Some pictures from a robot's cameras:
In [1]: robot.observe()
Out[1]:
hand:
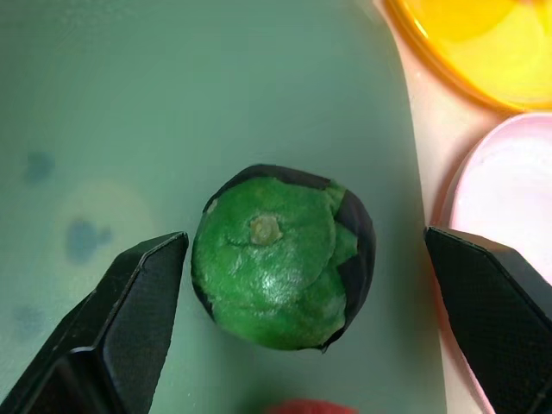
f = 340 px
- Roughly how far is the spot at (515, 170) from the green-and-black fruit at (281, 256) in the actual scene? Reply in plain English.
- That's roughly 19.3 cm.
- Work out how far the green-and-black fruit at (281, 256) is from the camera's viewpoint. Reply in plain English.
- 9.0 cm, roughly.
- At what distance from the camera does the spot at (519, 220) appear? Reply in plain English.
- 20.3 cm, roughly.
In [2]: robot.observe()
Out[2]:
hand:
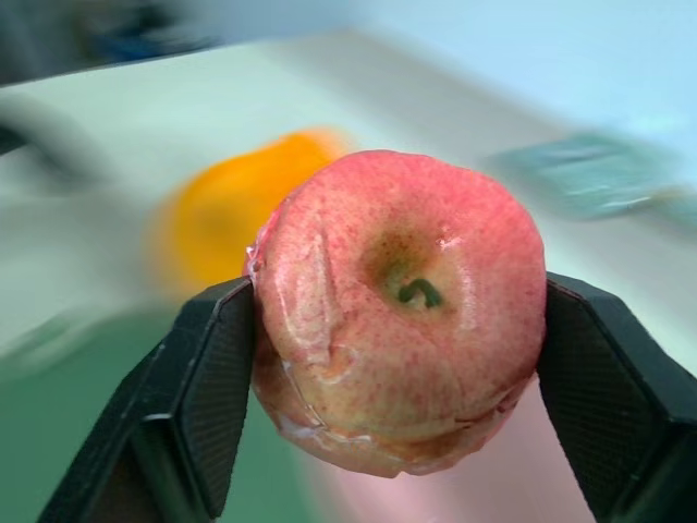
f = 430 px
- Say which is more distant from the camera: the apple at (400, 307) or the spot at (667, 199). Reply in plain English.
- It's the spot at (667, 199).
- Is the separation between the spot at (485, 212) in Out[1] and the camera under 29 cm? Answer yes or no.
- yes
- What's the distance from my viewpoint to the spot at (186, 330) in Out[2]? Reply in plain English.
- I'd estimate 7.1 cm.
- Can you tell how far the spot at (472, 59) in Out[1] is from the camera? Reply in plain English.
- Roughly 20.8 cm from the viewpoint.
